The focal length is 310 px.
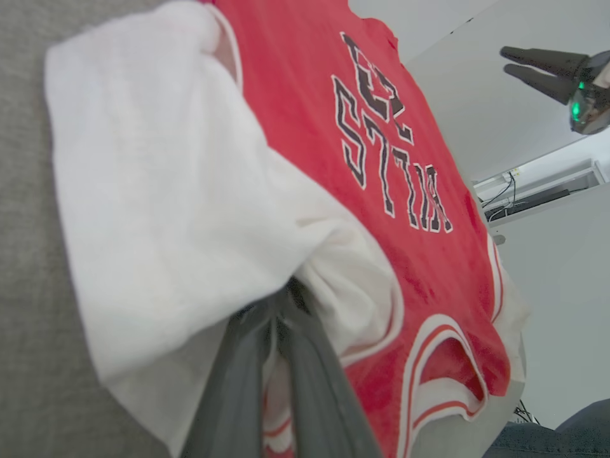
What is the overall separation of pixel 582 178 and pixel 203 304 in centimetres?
186.5

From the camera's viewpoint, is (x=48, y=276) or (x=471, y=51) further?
(x=471, y=51)

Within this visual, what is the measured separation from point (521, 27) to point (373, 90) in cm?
69.4

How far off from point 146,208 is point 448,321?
0.199 metres

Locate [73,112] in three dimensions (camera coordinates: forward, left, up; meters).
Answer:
(0.070, 0.057, 0.029)

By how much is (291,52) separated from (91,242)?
142 millimetres

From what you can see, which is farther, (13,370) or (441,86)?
(441,86)

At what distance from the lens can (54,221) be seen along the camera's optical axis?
67 mm

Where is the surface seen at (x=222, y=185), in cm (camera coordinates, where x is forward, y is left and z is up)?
(7.9, 2.1, 1.1)

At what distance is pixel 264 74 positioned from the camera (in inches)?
5.40

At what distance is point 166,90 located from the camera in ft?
0.263

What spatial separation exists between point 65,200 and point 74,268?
1.6 cm

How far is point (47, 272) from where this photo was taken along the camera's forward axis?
6.4cm

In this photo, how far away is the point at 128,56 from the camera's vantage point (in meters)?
0.078

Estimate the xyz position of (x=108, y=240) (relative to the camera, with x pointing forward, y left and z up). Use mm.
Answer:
(68, 45, -3)

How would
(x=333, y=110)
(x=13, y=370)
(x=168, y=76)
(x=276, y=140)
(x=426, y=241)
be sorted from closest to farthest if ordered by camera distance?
(x=13, y=370) → (x=168, y=76) → (x=276, y=140) → (x=333, y=110) → (x=426, y=241)

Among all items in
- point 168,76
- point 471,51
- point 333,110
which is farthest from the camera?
point 471,51

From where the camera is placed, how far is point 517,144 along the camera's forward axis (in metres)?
1.103

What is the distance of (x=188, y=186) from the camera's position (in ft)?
0.254

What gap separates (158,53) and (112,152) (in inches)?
1.25

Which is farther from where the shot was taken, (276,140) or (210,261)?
(276,140)

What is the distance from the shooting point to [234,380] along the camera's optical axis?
0.197 ft

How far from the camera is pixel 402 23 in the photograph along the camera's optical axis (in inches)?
23.13
